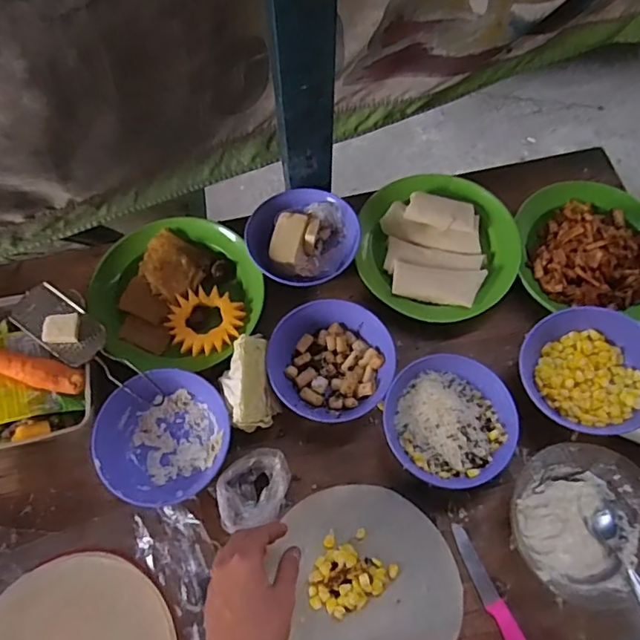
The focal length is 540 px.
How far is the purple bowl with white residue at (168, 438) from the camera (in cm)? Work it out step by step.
Edge pixels: (91, 438), (230, 438)
Physical size ≈ 15.4 cm
Size in the image = 230 - 91 = 139 px
Depth = focal length * physical size / size in the image = 540 * 15.4 / 139 = 59.8 cm
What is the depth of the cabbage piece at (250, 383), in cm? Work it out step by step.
Edge pixels: (241, 335), (260, 428)
Physical size ≈ 10.9 cm
Size in the image = sqrt((260 - 241)^2 + (428 - 335)^2) = 95 px
Depth = focal length * physical size / size in the image = 540 * 10.9 / 95 = 62.0 cm
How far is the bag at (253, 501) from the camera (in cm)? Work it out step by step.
Edge pixels: (253, 449), (253, 527)
Physical size ≈ 8.3 cm
Size in the image = 527 - 449 = 78 px
Depth = focal length * physical size / size in the image = 540 * 8.3 / 78 = 57.5 cm
